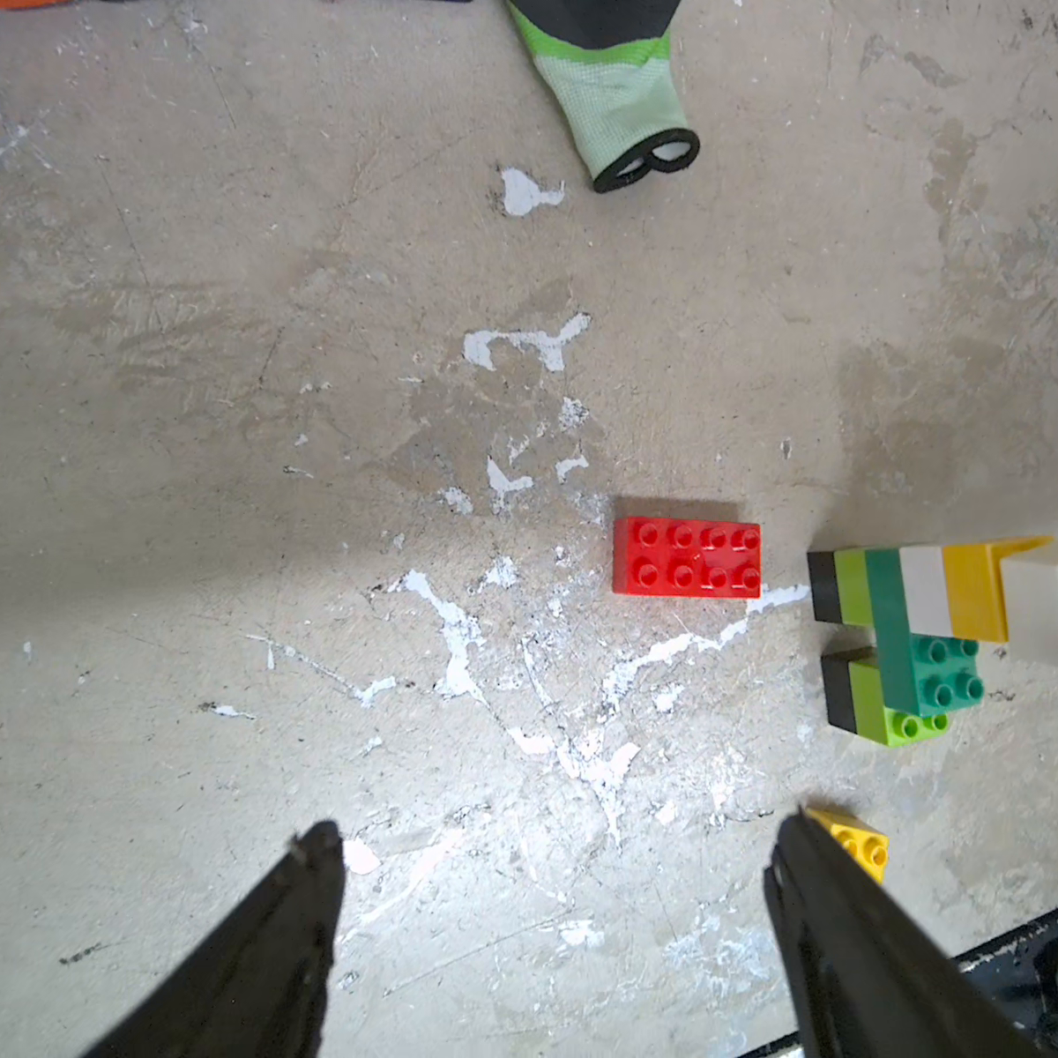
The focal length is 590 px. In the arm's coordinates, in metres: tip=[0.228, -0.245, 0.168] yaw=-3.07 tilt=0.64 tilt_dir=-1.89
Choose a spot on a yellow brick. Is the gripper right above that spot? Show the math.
Yellow brick: at (970, 560)
Going straight down, the gripper lands at: (470, 695)
Gap right in the picture ≈ 0.166 m
Gap up in the picture ≈ 0.049 m
Picture right, in the arm's axes = (cos(yaw), sin(yaw)) = (cos(-3.07), sin(-3.07)) = (-0.997, -0.072)
Picture up, in the arm's axes = (-sin(yaw), cos(yaw)) = (0.072, -0.997)
Move = gap right * picture right + gap up * picture up = 0.166 * (-0.997, -0.072) + 0.049 * (0.072, -0.997) = (-0.162, -0.061) m
New position = tip + move = (0.228, -0.245) + (-0.162, -0.061) = (0.066, -0.306) m
Length of the move = sqrt((-0.162)^2 + (-0.061)^2) = 0.173 m
Lined up (within 0.02 m)? 0.173 >= 0.02, so no
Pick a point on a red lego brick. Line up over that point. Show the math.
Red lego brick: at (681, 560)
Going straight down, the gripper lands at: (470, 695)
Gap right in the picture ≈ 0.088 m
Gap up in the picture ≈ 0.052 m
Picture right, in the arm's axes = (cos(yaw), sin(yaw)) = (cos(-3.07), sin(-3.07)) = (-0.997, -0.072)
Picture up, in the arm's axes = (-sin(yaw), cos(yaw)) = (0.072, -0.997)
Move = gap right * picture right + gap up * picture up = 0.088 * (-0.997, -0.072) + 0.052 * (0.072, -0.997) = (-0.084, -0.058) m
New position = tip + move = (0.228, -0.245) + (-0.084, -0.058) = (0.144, -0.303) m
Length of the move = sqrt((-0.084)^2 + (-0.058)^2) = 0.102 m
Lined up before the move (within 0.02 m)? 0.102 >= 0.02, so no
